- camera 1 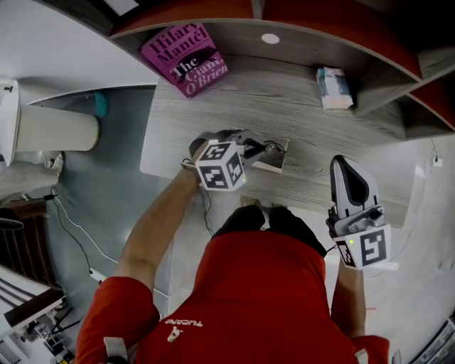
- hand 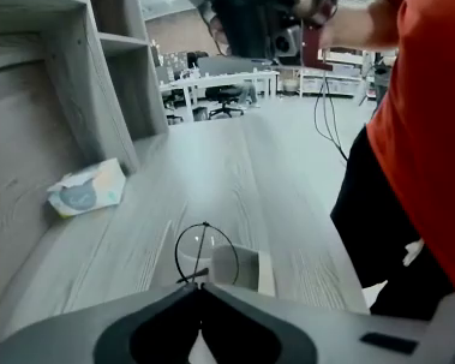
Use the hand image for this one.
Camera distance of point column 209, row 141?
17.3 in
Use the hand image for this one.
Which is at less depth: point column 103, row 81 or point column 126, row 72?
Point column 103, row 81
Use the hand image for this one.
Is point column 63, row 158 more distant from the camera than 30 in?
No
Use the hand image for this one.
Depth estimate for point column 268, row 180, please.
11.6 in
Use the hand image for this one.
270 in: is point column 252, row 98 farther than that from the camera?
No
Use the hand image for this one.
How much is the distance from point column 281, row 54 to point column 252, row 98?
119.3 in
